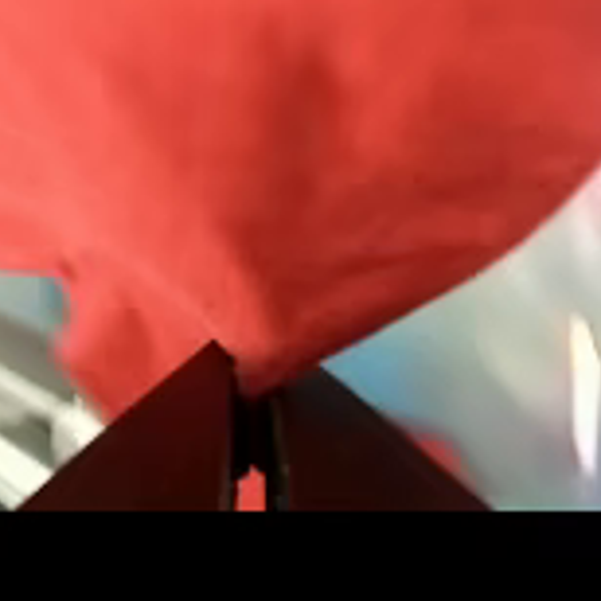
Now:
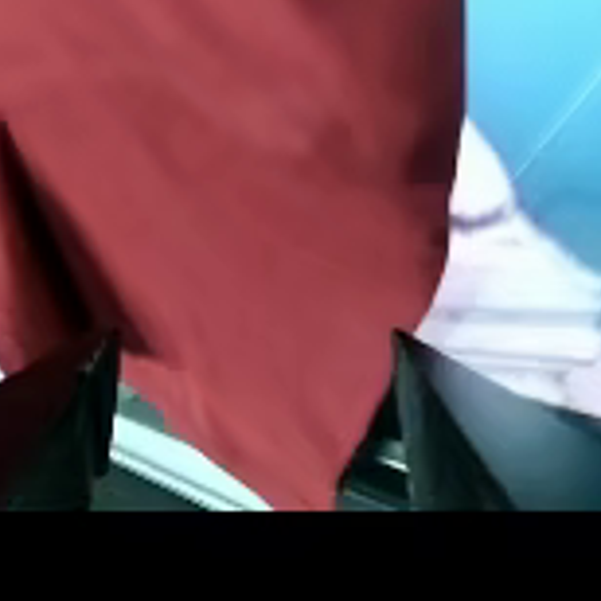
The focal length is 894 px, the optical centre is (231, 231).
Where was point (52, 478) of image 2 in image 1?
on the gripper
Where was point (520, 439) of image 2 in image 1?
on the gripper
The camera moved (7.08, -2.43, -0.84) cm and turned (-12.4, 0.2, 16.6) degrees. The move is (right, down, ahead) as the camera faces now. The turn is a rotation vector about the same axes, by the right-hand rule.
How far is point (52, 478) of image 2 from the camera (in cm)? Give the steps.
Match in image 1: it moves with the camera, so can't triangulate
Depth ≈ 13.1 cm
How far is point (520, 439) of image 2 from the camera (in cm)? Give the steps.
Match in image 1: it moves with the camera, so can't triangulate
Depth ≈ 11.6 cm
